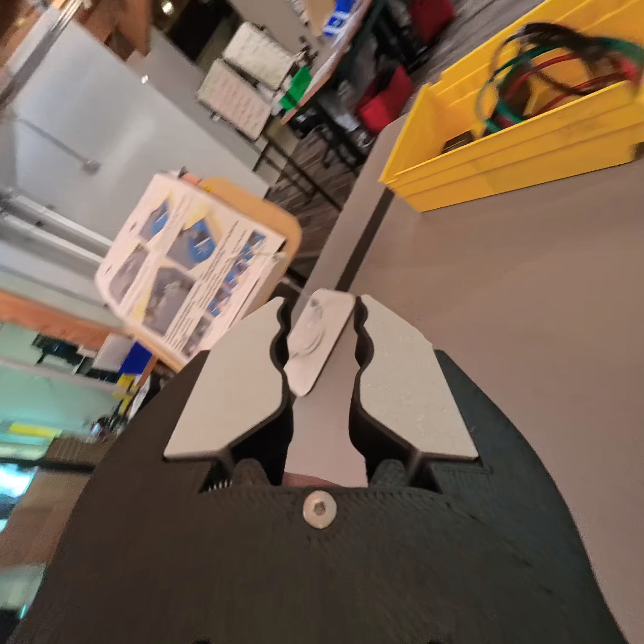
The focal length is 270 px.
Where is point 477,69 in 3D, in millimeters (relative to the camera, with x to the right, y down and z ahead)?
(245, -399, 427)

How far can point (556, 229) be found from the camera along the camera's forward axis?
0.312 m

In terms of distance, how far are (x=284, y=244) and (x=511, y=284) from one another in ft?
1.092

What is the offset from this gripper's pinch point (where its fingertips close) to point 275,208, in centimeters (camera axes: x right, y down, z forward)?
(-8.2, -18.7, 32.8)

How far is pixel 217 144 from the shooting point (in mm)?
4204

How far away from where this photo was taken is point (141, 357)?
1.472 metres

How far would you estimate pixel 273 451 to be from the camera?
2.94 inches

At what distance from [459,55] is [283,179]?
2975mm

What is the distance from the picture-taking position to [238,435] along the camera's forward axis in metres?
0.065

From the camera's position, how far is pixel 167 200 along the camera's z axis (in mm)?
530

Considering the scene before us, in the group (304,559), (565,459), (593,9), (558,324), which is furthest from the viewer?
(593,9)

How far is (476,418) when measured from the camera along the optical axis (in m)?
0.069

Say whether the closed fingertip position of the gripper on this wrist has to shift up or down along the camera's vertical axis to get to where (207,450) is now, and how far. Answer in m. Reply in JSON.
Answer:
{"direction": "down", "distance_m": 0.040}

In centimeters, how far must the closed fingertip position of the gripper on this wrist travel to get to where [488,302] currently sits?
28.3

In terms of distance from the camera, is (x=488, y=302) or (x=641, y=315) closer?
(x=641, y=315)

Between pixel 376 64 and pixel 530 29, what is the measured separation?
345.6 cm

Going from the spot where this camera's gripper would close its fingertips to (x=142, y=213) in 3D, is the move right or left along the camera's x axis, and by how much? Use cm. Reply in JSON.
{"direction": "left", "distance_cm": 38.9}

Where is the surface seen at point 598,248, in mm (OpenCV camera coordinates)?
(281, -75, 275)

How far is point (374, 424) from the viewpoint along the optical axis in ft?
0.223

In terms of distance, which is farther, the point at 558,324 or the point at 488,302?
the point at 488,302

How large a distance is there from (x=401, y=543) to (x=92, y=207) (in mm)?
4804

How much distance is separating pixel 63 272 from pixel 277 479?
12.804ft

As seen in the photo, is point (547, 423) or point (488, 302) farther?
point (488, 302)

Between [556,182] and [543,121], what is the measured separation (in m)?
0.094

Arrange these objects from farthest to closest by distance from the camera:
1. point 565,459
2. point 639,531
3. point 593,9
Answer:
point 593,9 → point 565,459 → point 639,531

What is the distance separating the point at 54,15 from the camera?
3.030 metres

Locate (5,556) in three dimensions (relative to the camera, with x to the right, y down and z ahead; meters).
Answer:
(-2.535, 1.877, 2.162)
